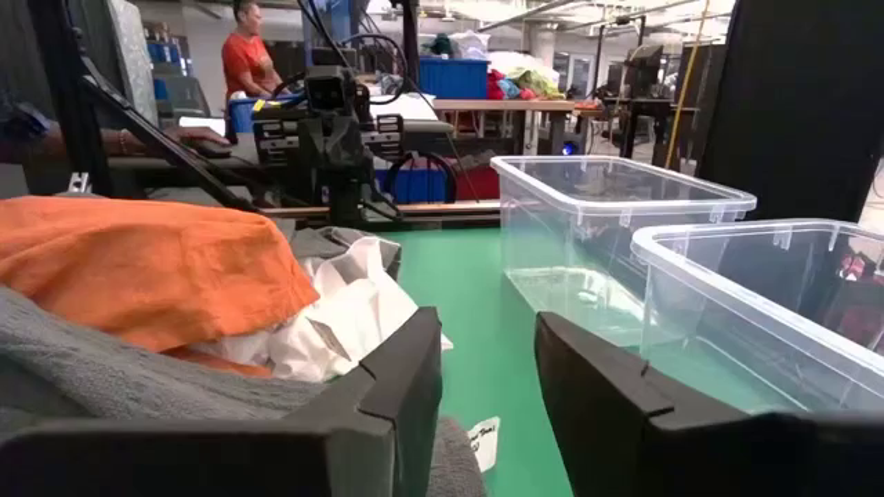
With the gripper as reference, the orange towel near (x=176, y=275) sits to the left.
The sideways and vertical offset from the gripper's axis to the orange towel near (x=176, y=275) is 6.7 inches left and 1.9 inches down.
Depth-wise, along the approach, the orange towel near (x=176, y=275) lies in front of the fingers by 5.6 inches.
